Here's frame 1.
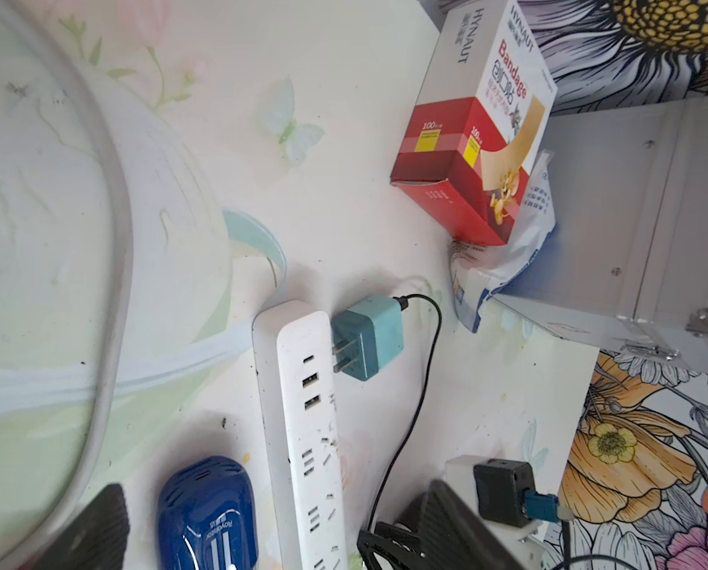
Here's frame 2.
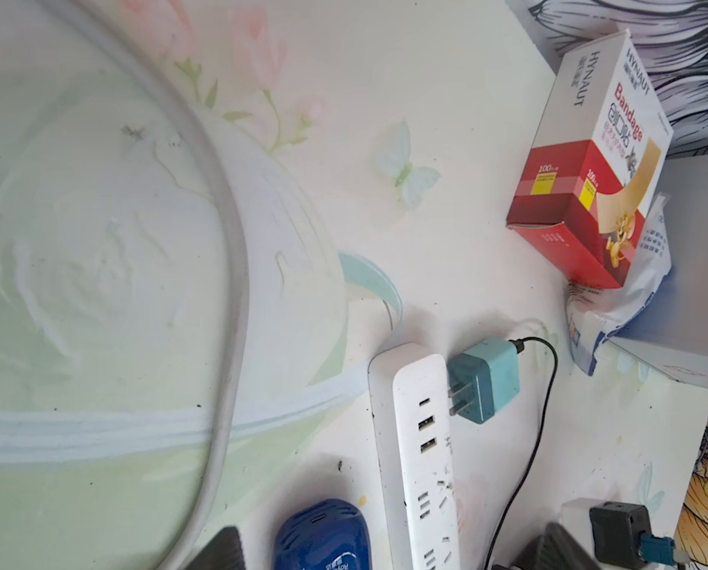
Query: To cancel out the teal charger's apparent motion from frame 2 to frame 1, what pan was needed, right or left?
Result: left
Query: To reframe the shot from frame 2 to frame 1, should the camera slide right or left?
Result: right
